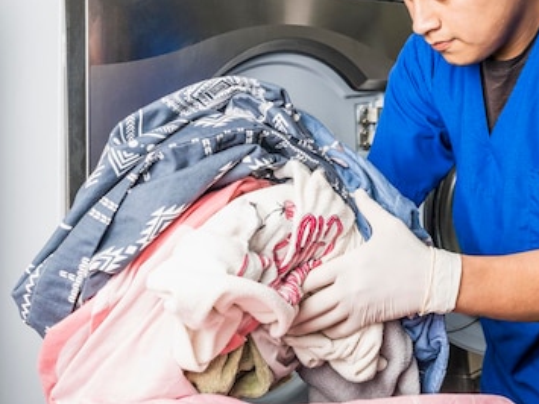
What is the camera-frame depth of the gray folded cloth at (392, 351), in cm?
105.9
